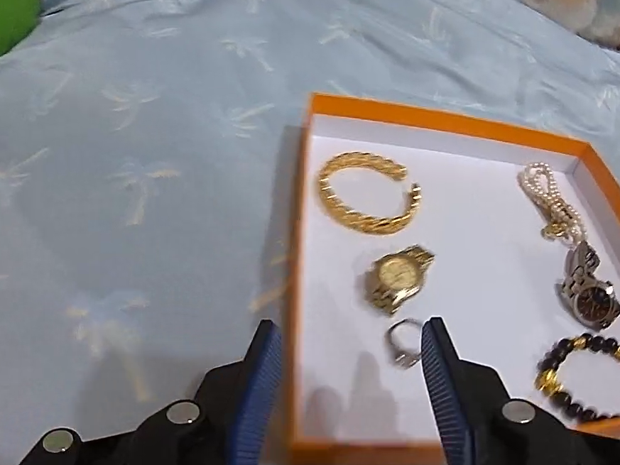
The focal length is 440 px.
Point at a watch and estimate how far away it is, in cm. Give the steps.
Location: (394, 278)
Edges: (373, 262), (420, 289)
Apparent span = sqrt((420 - 373)**2 + (289 - 262)**2) = 54 px
Real span ~ 2.4 cm
Distance from the camera = focal length * real span / apparent span = 440 * 2.4 / 54 = 19.6 cm
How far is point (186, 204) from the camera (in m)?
0.213
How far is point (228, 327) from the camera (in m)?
0.169
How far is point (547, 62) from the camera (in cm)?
36.7
